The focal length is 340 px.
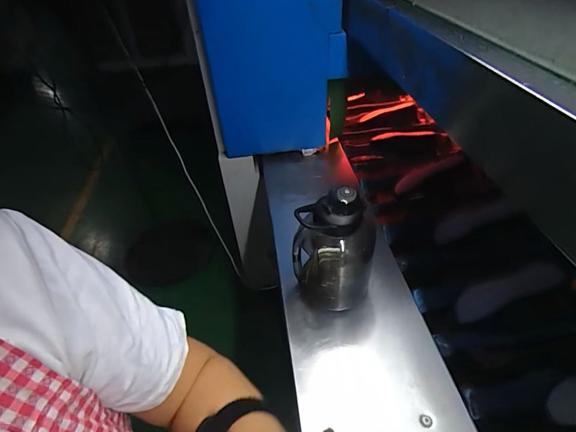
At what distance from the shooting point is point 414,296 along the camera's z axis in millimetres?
688

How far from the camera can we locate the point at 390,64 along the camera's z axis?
57.5 cm

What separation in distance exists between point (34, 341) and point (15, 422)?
0.036 m

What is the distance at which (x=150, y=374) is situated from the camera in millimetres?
244

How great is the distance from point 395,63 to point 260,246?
2.791ft

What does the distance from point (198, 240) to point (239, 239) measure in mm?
619

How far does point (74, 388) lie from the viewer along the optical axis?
194 mm

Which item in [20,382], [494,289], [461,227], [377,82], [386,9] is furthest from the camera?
[377,82]

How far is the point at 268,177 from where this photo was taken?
0.999m

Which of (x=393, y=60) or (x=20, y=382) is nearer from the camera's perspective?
(x=20, y=382)

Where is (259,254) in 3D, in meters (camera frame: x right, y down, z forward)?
(-0.107, 0.144, 1.297)

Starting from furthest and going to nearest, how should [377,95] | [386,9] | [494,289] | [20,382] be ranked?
[377,95] → [494,289] → [386,9] → [20,382]

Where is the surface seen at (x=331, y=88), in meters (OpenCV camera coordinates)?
(0.118, -0.343, 0.927)

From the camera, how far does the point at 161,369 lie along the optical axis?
0.255 m

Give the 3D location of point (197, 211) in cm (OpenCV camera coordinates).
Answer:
(-46.6, -2.3, 177.2)

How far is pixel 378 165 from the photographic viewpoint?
3.879 feet

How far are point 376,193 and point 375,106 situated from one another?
49.7 centimetres

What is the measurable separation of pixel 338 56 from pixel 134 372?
810mm

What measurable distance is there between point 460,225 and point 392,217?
0.176 metres

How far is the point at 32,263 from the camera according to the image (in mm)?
179

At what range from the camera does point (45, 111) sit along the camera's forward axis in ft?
4.744
